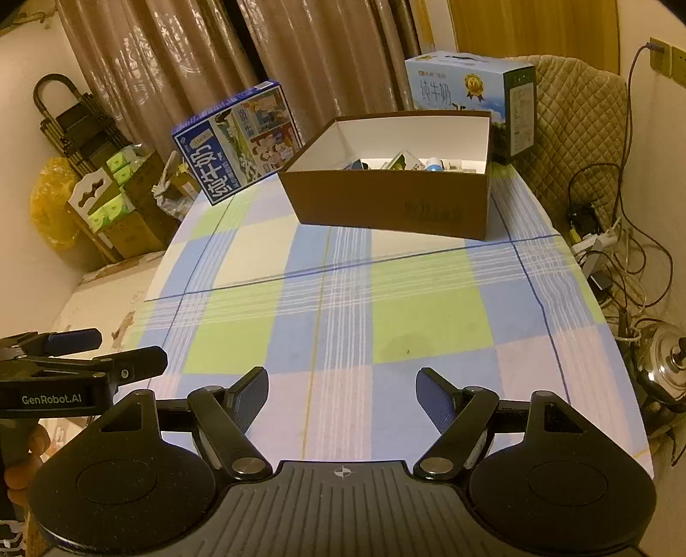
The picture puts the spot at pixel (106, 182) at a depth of 131.6 centimeters.
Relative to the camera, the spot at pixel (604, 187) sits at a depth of 67.7 centimeters.
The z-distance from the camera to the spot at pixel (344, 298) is 46.2 centimeters.
